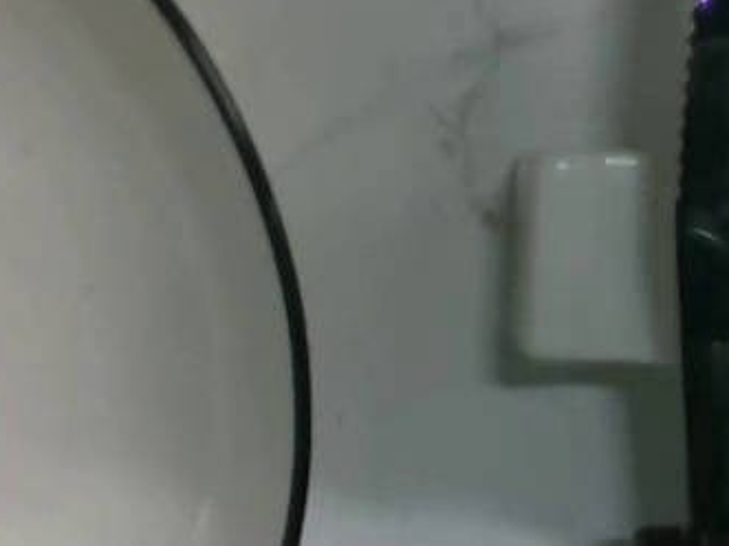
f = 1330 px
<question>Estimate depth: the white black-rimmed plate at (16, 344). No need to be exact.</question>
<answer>I'd say 21 cm.</answer>
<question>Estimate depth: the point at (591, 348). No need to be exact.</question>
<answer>I'd say 20 cm.</answer>
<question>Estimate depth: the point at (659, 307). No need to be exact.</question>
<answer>I'd say 20 cm.</answer>
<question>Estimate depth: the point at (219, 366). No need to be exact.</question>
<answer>I'd say 21 cm.</answer>
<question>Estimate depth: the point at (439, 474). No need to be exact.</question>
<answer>I'd say 21 cm.</answer>
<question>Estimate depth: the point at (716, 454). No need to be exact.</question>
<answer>I'd say 17 cm.</answer>
